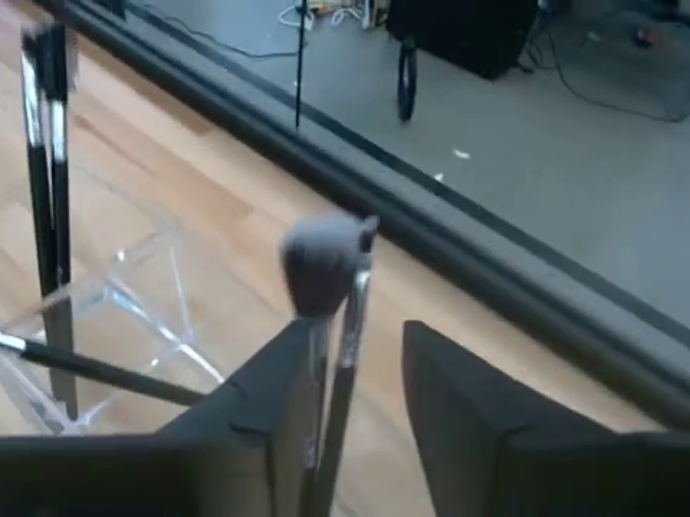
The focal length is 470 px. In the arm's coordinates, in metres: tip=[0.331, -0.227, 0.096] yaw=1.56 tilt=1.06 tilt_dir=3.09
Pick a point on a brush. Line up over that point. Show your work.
Brush: at (327, 308)
Going straight down, the gripper lands at: (320, 477)
Offset right in the image ≈ -0.008 m
Offset up in the image ≈ 0.009 m
Image right, in the arm's axes = (cos(yaw), sin(yaw)) = (cos(1.56), sin(1.56)) = (0.011, 1.000)
Image up, in the arm's axes = (-sin(yaw), cos(yaw)) = (-1.000, 0.011)
Move = offset right × image right + offset up × image up = -0.008 × (0.011, 1.000) + 0.009 × (-1.000, 0.011) = (-0.009, -0.008) m
Target = tip + move = (0.331, -0.227) + (-0.009, -0.008) = (0.322, -0.235) m
Distance to move = √((-0.009)² + (-0.008)²) = 0.012 m
Already lined up (within 0.02 m)? 0.012 < 0.02, so yes
